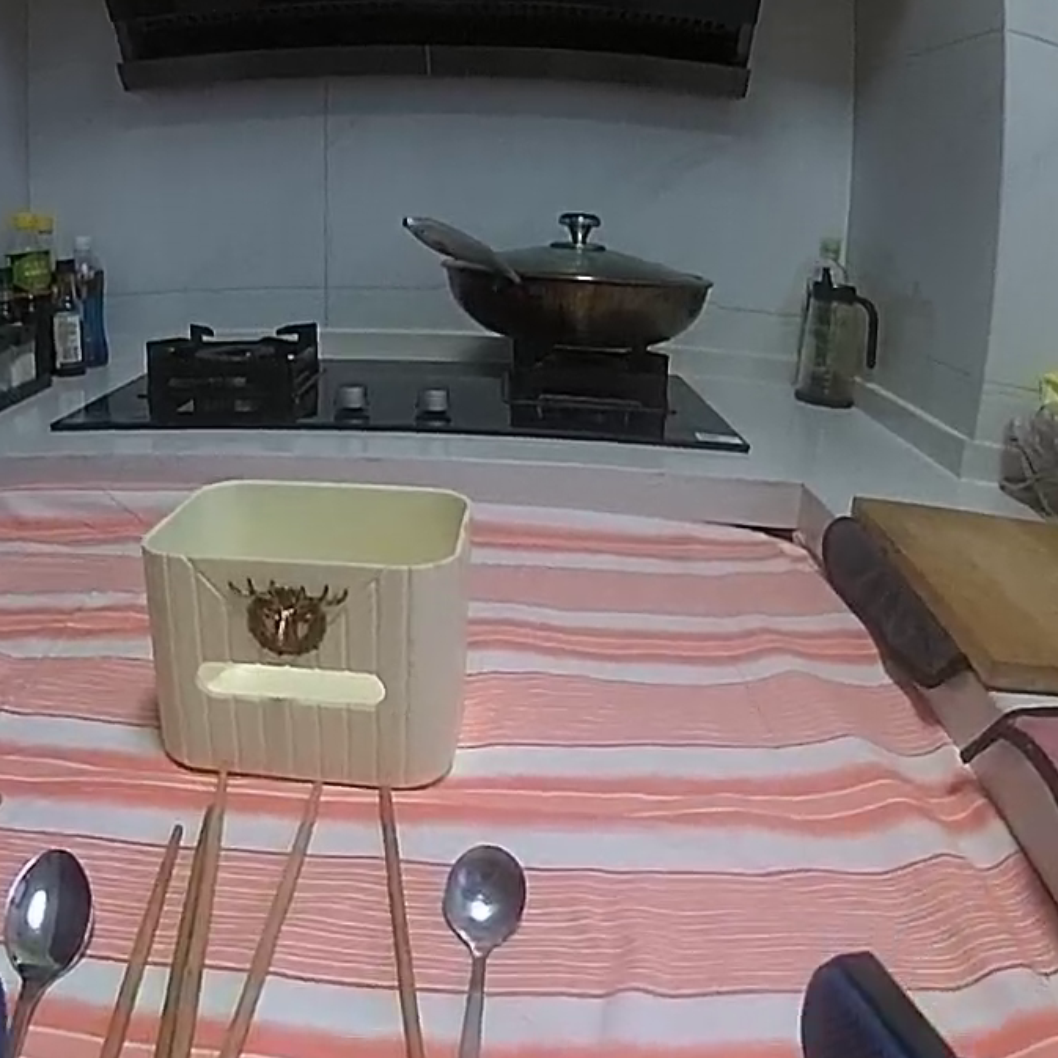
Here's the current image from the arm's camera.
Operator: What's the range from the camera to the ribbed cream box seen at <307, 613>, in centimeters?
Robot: 46.0 centimeters.
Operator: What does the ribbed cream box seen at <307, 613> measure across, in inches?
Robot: 6.3 inches.
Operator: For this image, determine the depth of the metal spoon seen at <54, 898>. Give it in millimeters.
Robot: 389 millimeters.
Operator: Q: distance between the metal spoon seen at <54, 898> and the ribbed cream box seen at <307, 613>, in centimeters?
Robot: 17.8 centimeters.
